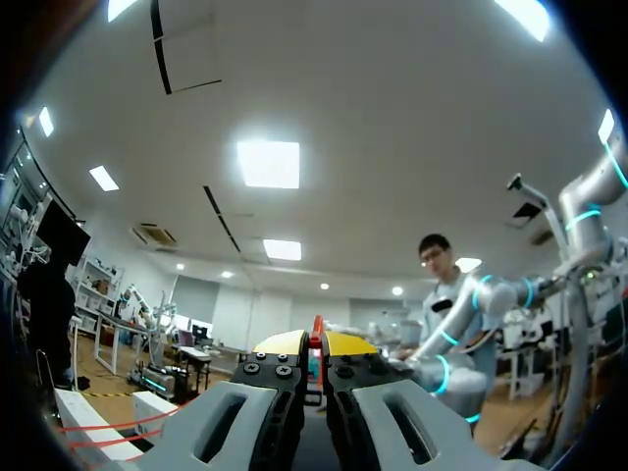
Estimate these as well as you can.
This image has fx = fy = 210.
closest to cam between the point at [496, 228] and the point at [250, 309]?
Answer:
point at [496, 228]
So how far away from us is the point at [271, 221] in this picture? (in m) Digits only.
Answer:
2.81
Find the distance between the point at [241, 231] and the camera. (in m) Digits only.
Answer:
3.08
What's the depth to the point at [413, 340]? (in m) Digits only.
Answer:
2.12
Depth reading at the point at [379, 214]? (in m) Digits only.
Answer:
2.53
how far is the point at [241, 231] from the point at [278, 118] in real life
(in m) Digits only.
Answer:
2.00
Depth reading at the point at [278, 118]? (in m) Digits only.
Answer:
1.48
